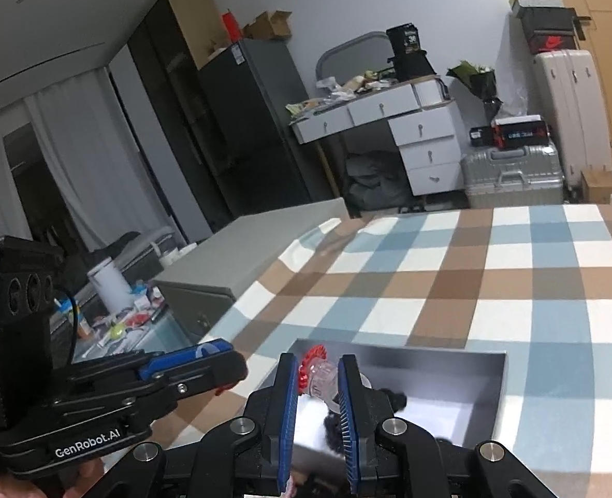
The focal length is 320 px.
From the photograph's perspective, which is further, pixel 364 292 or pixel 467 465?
pixel 364 292

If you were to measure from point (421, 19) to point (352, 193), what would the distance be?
4.170 ft

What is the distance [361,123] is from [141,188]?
2491mm

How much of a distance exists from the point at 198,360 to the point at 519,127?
1424mm

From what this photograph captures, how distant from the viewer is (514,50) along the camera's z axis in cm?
132.3

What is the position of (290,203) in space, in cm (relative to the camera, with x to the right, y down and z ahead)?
(-11.2, -32.0, 225.0)

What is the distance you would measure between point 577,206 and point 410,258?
311 mm

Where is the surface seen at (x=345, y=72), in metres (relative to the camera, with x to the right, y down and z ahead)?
(0.253, -1.200, 1.919)

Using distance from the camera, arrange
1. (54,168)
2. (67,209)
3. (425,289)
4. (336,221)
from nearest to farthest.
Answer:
1. (425,289)
2. (336,221)
3. (54,168)
4. (67,209)

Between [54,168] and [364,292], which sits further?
[54,168]

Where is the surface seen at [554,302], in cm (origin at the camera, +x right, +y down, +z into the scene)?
(25.6, 4.9, 25.2)

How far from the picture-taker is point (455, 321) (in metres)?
0.301

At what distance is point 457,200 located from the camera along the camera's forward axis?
5.288ft

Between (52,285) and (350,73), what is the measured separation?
216.6 cm

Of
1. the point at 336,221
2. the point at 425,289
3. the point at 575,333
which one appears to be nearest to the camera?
the point at 575,333

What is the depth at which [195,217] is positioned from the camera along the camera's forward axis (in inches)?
118.14

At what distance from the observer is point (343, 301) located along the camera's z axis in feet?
1.399

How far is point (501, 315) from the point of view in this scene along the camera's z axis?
0.908 ft

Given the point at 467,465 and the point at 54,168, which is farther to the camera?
the point at 54,168

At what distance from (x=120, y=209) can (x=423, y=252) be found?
3.258 meters

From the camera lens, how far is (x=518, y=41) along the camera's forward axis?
1.272 m

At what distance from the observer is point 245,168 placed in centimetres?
231.0

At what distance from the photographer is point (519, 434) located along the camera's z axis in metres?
0.162
